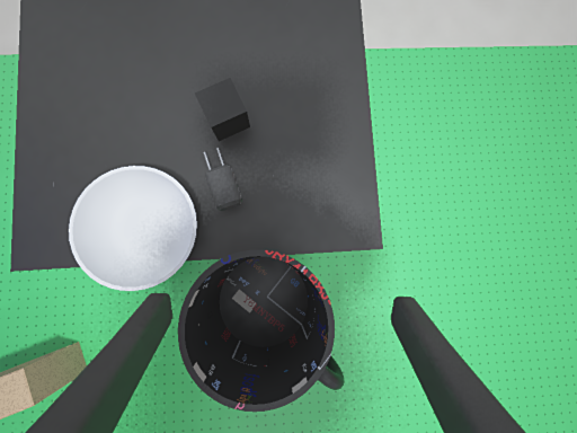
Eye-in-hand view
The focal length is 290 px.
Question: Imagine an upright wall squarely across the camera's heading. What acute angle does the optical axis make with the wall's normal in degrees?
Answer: 84

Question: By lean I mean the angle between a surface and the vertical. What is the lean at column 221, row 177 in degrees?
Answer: 89

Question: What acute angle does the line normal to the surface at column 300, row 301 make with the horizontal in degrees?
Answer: 90

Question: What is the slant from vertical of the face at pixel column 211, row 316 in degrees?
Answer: 2

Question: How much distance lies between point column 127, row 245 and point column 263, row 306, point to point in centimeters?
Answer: 13.6

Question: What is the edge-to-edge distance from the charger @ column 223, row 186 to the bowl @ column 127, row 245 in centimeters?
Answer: 2.0

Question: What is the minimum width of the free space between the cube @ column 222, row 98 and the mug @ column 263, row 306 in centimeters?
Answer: 11.3

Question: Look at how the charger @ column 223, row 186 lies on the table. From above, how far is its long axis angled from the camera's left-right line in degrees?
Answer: 71

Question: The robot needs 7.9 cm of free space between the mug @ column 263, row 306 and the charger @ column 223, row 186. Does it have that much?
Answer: No.

